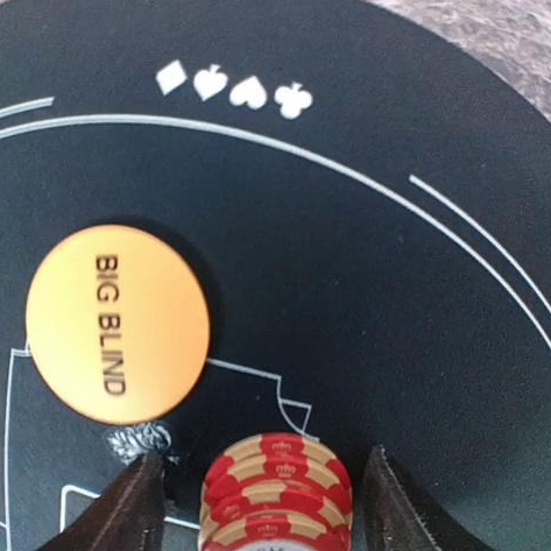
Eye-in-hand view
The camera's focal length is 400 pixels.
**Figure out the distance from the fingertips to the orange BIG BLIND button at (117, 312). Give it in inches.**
Something like 2 inches.

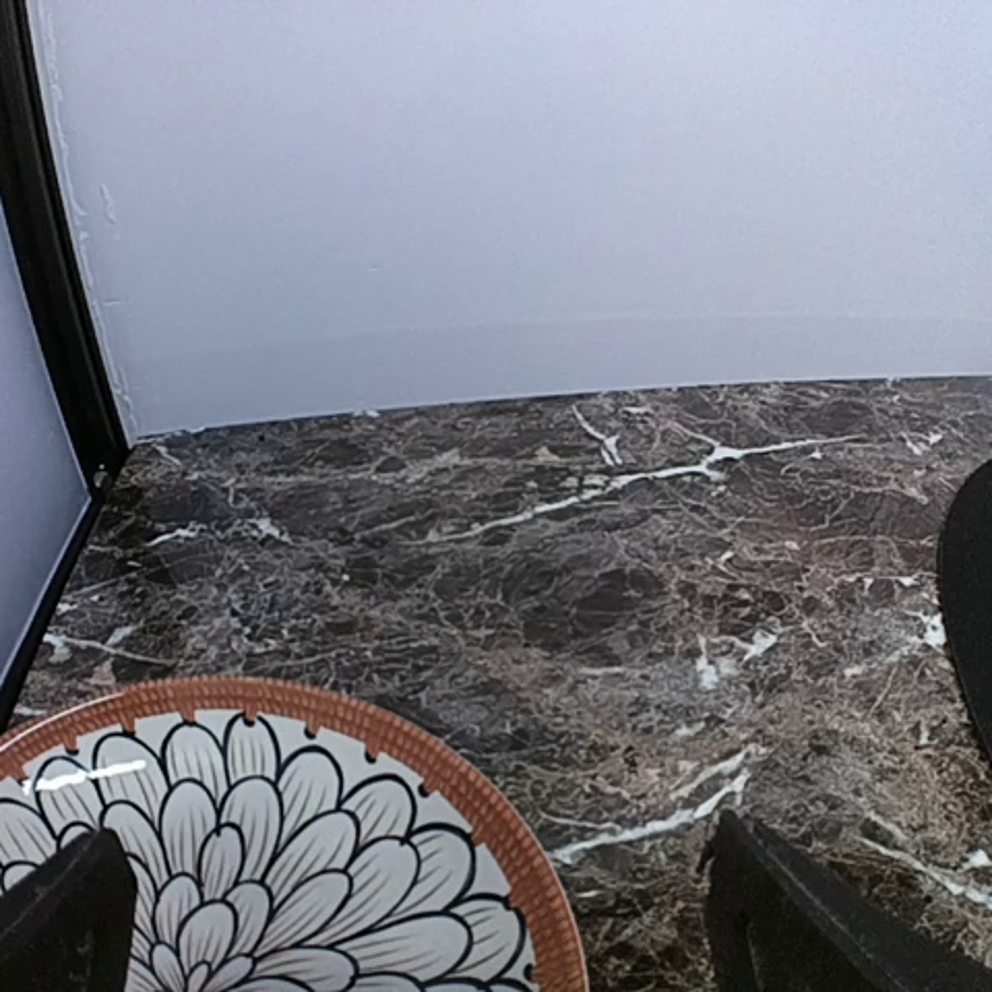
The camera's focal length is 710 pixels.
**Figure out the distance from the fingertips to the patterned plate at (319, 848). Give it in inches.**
Something like 5 inches.

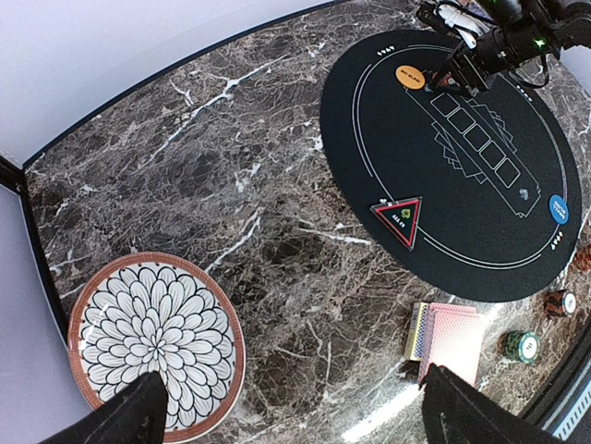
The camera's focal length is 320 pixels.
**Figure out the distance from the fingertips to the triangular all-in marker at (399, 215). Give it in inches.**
Something like 12 inches.

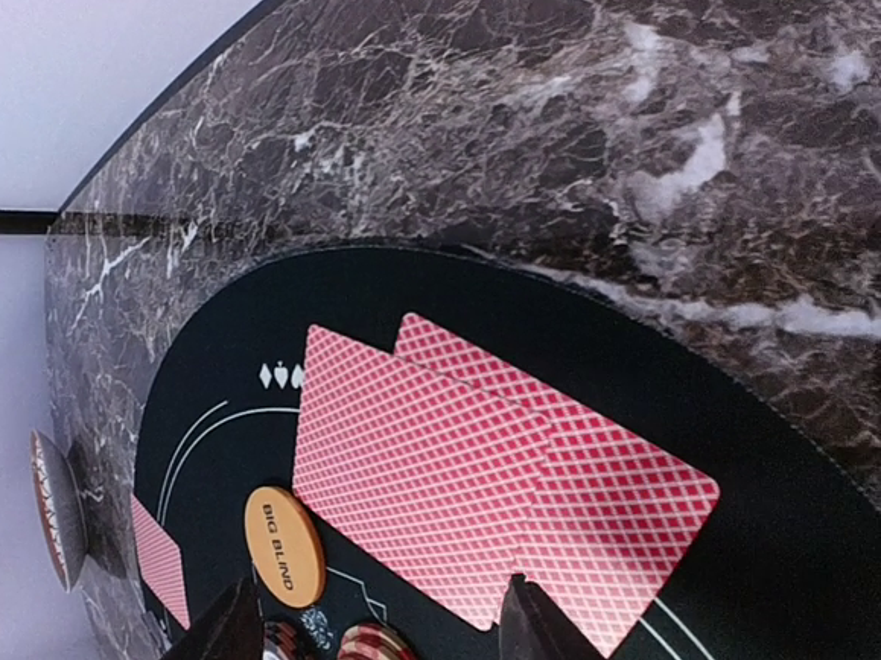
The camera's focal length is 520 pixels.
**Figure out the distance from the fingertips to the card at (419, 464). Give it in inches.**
Something like 2 inches.

